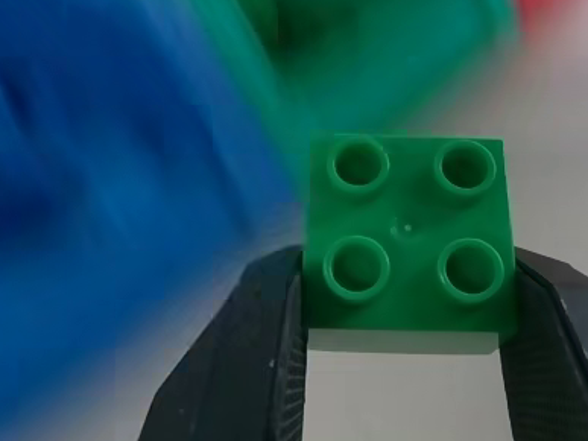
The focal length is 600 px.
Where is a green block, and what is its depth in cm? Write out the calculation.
Pixel: (407, 244)
Edges: (304, 243), (512, 243)
Span in pixels = 512 - 304 = 208 px
Physical span ≈ 3.2 cm
Depth = focal length × physical span / span in pixels = 600 × 3.2 / 208 = 9.2 cm
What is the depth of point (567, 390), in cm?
6.7
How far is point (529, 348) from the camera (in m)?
0.08
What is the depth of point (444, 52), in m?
0.21
